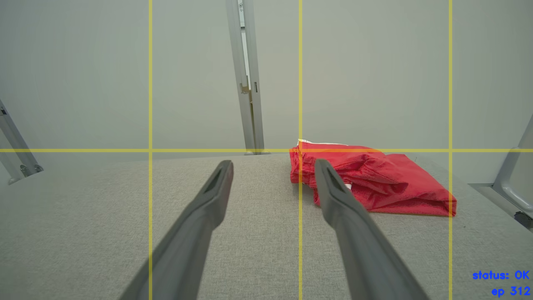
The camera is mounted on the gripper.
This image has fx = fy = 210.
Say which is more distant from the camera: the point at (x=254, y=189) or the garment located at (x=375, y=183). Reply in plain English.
The more distant is the point at (x=254, y=189).

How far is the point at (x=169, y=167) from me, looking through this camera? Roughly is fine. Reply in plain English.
49 centimeters or so.

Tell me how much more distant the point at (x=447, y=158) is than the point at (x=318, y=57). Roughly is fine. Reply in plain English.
Estimated 12 centimeters.

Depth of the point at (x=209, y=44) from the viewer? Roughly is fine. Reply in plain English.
Around 67 centimeters.

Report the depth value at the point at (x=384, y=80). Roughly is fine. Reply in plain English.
Its depth is about 69 centimeters.

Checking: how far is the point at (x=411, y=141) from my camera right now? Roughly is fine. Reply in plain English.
Its depth is about 77 centimeters.

